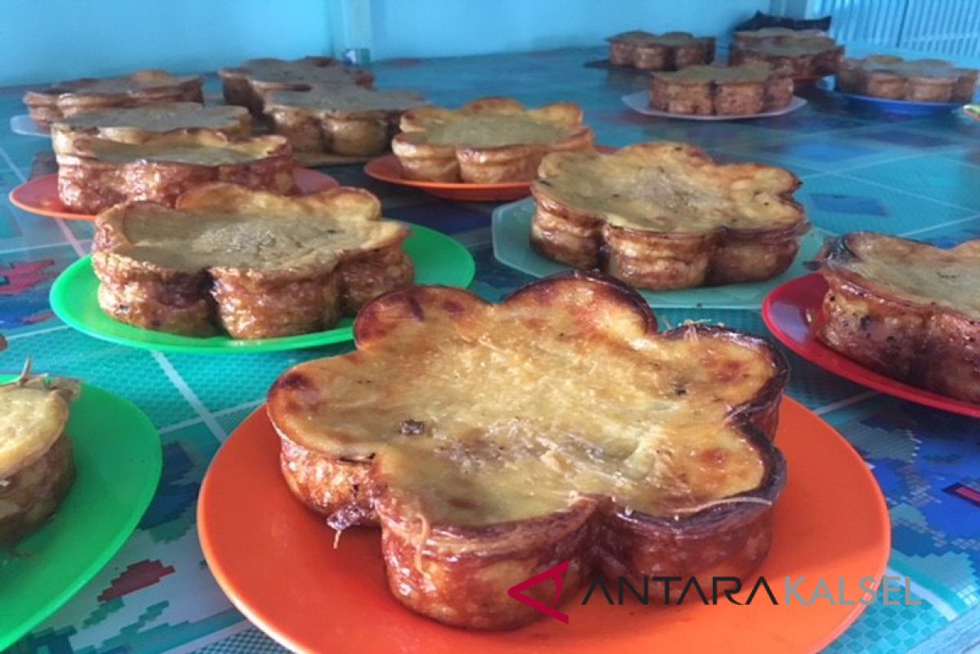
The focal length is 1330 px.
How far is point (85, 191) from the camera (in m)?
0.896
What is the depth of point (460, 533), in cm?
48.1
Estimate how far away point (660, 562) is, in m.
0.497
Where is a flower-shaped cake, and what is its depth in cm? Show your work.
Location: (534, 441)
Edge pixels: (279, 433), (781, 457)
Size in the image = √((781 − 279)² + (457 − 433)²) = 503 px
Actual size ≈ 20.3 cm
Depth = focal length × actual size / size in the image = 1330 × 20.3 / 503 = 53.7 cm
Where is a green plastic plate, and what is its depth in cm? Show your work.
Location: (98, 324)
Edge pixels: (65, 322), (474, 271)
Size in the image = √((474 − 65)² + (322 − 271)²) = 412 px
Actual size ≈ 22.5 cm
Depth = focal length × actual size / size in the image = 1330 × 22.5 / 412 = 72.6 cm
